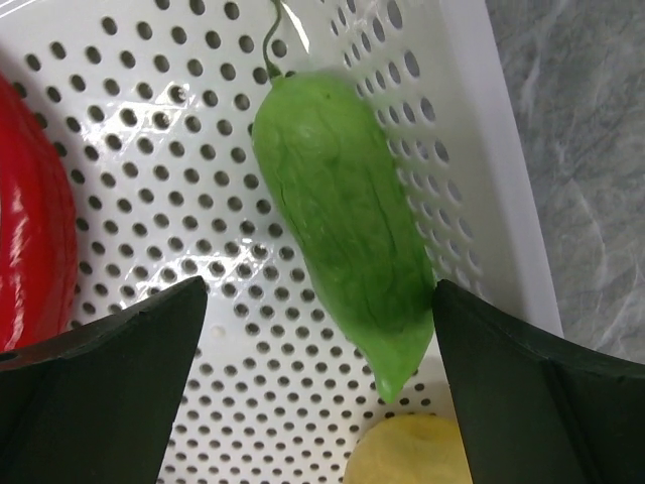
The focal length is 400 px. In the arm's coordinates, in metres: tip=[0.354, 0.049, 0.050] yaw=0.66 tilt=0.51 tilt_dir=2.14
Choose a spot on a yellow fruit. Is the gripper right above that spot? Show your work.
Yellow fruit: pixel (408, 449)
Spot straight below the gripper: (316, 289)
Error right in the picture ≈ 0.040 m
Error up in the picture ≈ -0.083 m
Picture right, in the arm's axes = (cos(yaw), sin(yaw)) = (cos(0.66), sin(0.66)) = (0.790, 0.613)
Picture up, in the arm's axes = (-sin(yaw), cos(yaw)) = (-0.613, 0.790)
Move = error right × picture right + error up × picture up = 0.040 × (0.790, 0.613) + (-0.083) × (-0.613, 0.790) = (0.082, -0.041) m
Target = tip + move = (0.354, 0.049) + (0.082, -0.041) = (0.436, 0.008) m
Distance to move = √(0.082² + (-0.041)²) = 0.092 m
Lined up (within 0.02 m)? 0.092 ≥ 0.02, so no
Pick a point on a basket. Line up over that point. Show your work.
Basket: pixel (144, 90)
Spot straight below the gripper: (316, 289)
Error right in the picture ≈ -0.064 m
Error up in the picture ≈ 0.071 m
Picture right, in the arm's axes = (cos(yaw), sin(yaw)) = (cos(0.66), sin(0.66)) = (0.790, 0.613)
Picture up, in the arm's axes = (-sin(yaw), cos(yaw)) = (-0.613, 0.790)
Move = error right × picture right + error up × picture up = -0.064 × (0.790, 0.613) + 0.071 × (-0.613, 0.790) = (-0.094, 0.017) m
Target = tip + move = (0.354, 0.049) + (-0.094, 0.017) = (0.260, 0.066) m
Distance to move = √((-0.094)² + 0.017²) = 0.096 m
Lined up to begin with (within 0.02 m)? 0.096 ≥ 0.02, so no
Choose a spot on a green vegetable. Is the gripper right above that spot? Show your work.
Green vegetable: pixel (326, 160)
Spot straight below the gripper: (316, 289)
Error right in the picture ≈ 0.004 m
Error up in the picture ≈ 0.049 m
Picture right, in the arm's axes = (cos(yaw), sin(yaw)) = (cos(0.66), sin(0.66)) = (0.790, 0.613)
Picture up, in the arm's axes = (-sin(yaw), cos(yaw)) = (-0.613, 0.790)
Move = error right × picture right + error up × picture up = 0.004 × (0.790, 0.613) + 0.049 × (-0.613, 0.790) = (-0.027, 0.041) m
Target = tip + move = (0.354, 0.049) + (-0.027, 0.041) = (0.327, 0.090) m
Distance to move = √((-0.027)² + 0.041²) = 0.049 m
Lined up (within 0.02 m)? 0.049 ≥ 0.02, so no
